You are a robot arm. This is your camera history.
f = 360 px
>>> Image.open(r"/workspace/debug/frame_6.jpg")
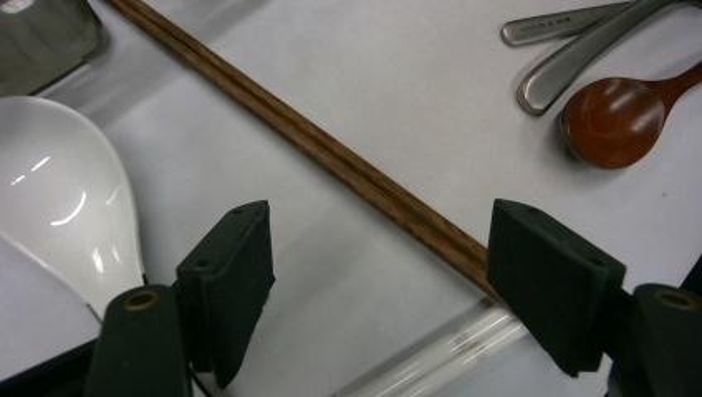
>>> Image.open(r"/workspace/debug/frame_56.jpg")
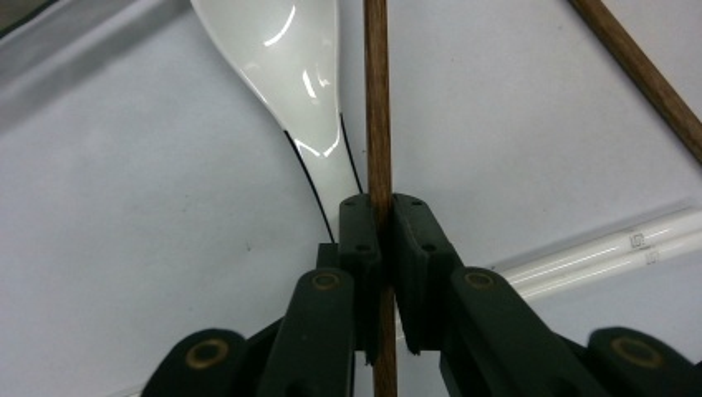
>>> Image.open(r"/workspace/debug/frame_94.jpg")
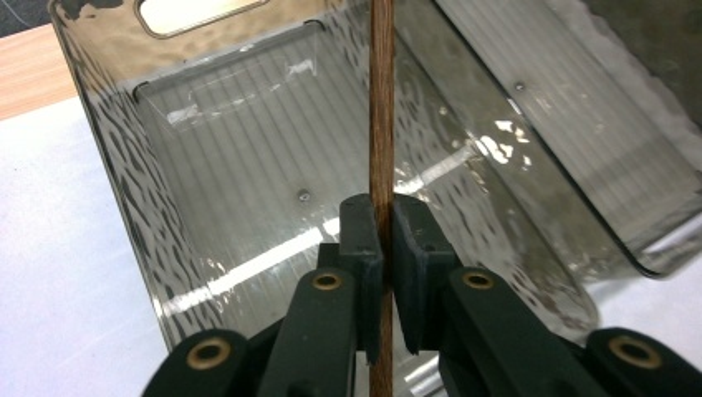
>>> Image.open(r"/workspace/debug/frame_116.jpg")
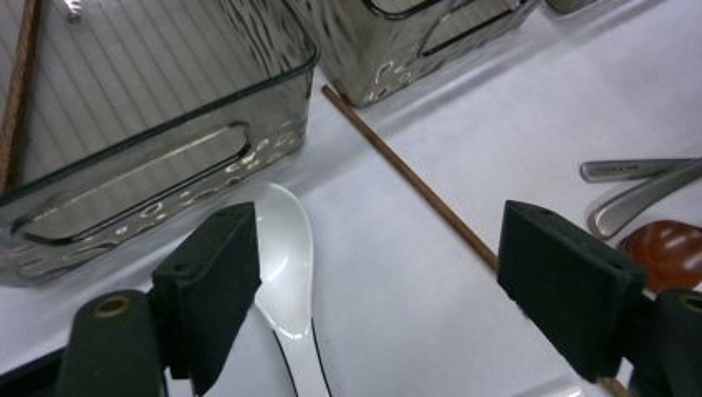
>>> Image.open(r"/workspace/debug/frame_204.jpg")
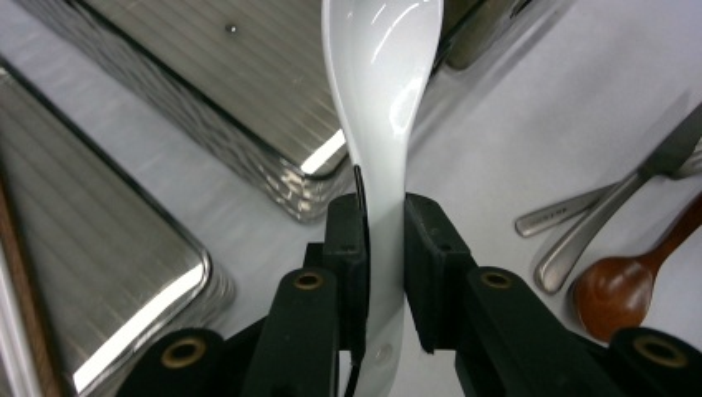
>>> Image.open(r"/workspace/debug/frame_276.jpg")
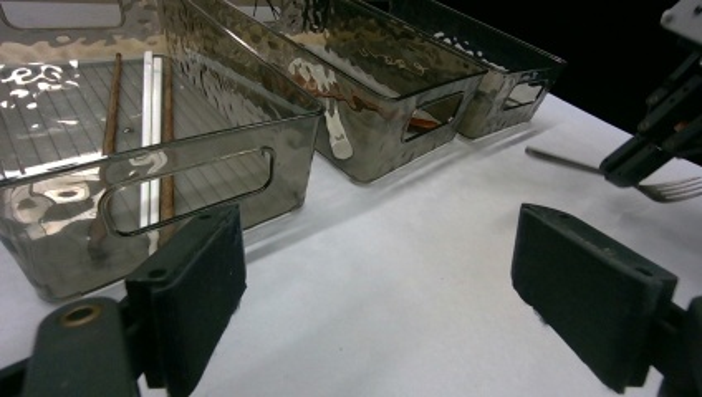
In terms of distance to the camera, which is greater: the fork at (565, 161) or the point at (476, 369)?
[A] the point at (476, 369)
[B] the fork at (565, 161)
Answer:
B
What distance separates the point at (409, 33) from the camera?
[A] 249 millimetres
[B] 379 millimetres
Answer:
B
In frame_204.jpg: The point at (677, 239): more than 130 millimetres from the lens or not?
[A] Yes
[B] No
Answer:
A
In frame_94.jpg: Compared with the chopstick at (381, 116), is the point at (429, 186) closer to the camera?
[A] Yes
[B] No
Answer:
B
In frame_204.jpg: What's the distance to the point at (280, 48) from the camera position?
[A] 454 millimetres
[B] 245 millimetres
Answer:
B
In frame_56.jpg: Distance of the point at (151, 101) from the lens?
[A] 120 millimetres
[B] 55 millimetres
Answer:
A
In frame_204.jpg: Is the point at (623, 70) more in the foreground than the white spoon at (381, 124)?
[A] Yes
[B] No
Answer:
B
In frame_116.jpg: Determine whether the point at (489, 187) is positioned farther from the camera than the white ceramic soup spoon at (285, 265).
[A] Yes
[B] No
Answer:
A
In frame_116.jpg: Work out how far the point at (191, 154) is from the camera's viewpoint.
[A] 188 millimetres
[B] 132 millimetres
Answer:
A
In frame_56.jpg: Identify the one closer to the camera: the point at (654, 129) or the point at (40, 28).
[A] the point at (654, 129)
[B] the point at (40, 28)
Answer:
B
